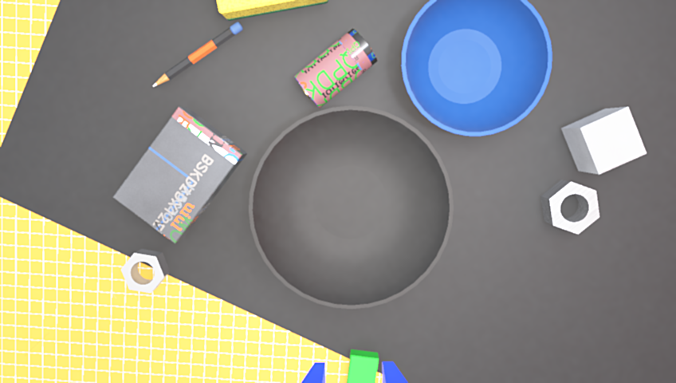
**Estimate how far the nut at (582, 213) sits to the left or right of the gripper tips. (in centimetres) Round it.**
Best guess: 20 centimetres to the right.

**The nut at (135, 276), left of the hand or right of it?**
Hmm, left.

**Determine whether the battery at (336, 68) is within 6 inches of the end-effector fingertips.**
No

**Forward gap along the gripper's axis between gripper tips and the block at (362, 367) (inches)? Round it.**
11 inches from the fingertips.

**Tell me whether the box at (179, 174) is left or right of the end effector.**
Left!

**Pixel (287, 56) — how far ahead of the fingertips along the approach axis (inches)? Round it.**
12 inches ahead.

